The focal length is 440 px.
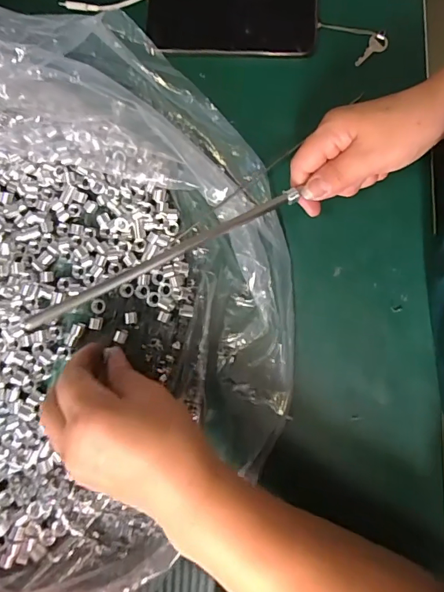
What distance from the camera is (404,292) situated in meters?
0.366

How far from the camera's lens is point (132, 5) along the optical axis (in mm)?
376

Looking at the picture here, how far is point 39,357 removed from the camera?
41.1 cm

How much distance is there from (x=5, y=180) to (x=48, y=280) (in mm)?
97

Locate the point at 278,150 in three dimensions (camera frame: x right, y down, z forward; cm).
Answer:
(5.3, -14.0, 38.5)

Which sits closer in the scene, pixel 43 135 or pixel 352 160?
pixel 352 160

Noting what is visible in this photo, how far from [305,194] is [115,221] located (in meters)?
0.171

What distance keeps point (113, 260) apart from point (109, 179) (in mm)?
71

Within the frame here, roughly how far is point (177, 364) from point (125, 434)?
0.085 metres

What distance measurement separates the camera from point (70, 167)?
386 mm

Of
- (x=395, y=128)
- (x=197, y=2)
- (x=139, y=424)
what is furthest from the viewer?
(x=197, y=2)

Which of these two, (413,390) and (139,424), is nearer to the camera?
(139,424)

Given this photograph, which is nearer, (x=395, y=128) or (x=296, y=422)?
(x=395, y=128)

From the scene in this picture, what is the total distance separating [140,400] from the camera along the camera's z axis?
340mm

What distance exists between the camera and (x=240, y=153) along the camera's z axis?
0.366m

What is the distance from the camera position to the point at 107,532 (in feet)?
1.350

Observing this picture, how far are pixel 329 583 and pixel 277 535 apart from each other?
0.125 feet

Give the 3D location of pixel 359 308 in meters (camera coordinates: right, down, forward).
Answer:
(0.116, 0.004, 0.372)

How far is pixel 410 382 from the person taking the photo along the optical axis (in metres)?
0.375

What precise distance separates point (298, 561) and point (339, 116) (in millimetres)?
284

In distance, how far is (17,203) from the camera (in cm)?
39.9

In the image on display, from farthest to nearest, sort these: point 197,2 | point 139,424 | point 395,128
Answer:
point 197,2, point 139,424, point 395,128

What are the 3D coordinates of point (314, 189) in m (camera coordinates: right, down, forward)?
(0.071, -0.085, 0.318)
